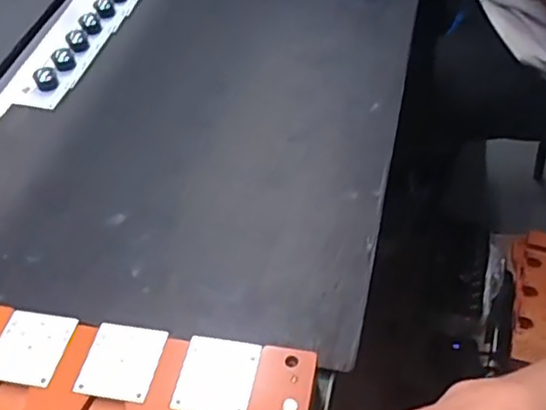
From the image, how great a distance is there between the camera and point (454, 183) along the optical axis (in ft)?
4.79

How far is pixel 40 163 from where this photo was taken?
21.95 inches

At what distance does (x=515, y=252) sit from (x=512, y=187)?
45.4cm

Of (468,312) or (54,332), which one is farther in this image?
(468,312)

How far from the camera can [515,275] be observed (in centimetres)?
107.3

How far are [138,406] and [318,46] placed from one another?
0.42 metres

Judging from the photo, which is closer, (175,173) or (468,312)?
(175,173)

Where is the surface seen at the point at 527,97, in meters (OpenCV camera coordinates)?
(0.377, -0.160, 0.915)

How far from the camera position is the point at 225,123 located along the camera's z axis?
1.852 feet

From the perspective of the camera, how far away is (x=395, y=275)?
3.708ft

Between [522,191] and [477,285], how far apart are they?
0.52 metres

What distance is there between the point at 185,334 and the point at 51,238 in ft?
0.47

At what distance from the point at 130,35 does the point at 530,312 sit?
73.2 centimetres

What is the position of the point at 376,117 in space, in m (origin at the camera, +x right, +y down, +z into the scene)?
(0.097, -0.082, 0.581)

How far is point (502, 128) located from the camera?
96.3 cm

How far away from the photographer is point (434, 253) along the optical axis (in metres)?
1.15

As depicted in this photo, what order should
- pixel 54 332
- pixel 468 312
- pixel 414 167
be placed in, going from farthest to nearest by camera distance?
1. pixel 414 167
2. pixel 468 312
3. pixel 54 332

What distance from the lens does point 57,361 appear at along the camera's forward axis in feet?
1.28

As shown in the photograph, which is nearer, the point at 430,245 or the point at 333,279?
the point at 333,279

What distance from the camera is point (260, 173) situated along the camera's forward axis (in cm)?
52.8

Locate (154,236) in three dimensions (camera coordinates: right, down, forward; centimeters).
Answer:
(-9.1, 2.4, 48.9)

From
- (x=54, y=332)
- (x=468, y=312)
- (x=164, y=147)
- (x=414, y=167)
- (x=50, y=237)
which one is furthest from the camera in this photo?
(x=414, y=167)

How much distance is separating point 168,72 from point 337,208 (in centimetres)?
23.6
